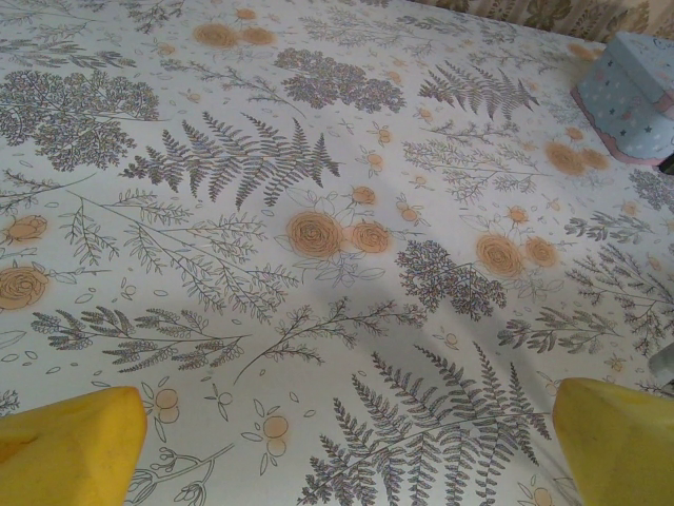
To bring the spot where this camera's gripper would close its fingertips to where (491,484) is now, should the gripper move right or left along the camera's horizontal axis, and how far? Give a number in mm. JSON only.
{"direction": "right", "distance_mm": 82}

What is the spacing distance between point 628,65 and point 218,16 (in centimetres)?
42.6

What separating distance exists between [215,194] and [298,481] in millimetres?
189

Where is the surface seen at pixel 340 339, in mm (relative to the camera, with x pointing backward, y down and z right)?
(-251, 53, 0)

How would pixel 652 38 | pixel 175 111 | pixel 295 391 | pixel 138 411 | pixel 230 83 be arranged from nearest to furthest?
pixel 138 411
pixel 295 391
pixel 175 111
pixel 230 83
pixel 652 38

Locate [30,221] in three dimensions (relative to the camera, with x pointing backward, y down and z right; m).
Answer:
(-0.244, -0.019, -0.187)

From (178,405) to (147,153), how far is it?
0.18 meters

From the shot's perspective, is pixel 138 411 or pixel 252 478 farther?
pixel 252 478

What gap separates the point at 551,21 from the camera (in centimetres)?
58.8

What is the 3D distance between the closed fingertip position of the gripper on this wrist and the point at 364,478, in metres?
0.14

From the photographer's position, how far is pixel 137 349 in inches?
8.65

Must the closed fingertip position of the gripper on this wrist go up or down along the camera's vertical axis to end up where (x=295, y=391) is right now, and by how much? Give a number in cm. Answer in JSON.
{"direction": "down", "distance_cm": 4.2}

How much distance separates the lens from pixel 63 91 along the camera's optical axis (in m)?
0.31

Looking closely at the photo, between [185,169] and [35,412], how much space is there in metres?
0.24

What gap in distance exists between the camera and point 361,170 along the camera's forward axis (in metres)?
0.34

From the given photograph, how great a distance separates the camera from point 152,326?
228 mm

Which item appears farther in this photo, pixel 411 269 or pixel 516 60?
pixel 516 60

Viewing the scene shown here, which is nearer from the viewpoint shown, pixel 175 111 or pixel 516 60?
pixel 175 111

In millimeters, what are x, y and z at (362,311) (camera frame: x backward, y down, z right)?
(-266, 37, 14)

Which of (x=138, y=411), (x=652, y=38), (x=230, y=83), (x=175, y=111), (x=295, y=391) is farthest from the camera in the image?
(x=652, y=38)

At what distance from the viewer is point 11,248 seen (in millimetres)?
232

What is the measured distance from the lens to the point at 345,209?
1.016ft

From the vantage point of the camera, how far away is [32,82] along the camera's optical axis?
303 mm

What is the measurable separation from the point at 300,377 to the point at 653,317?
29.1 cm

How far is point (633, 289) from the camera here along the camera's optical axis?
0.34m

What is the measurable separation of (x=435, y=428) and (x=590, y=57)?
588mm

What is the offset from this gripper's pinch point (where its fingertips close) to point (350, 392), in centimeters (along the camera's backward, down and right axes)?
(-14.1, 4.5, 0.4)
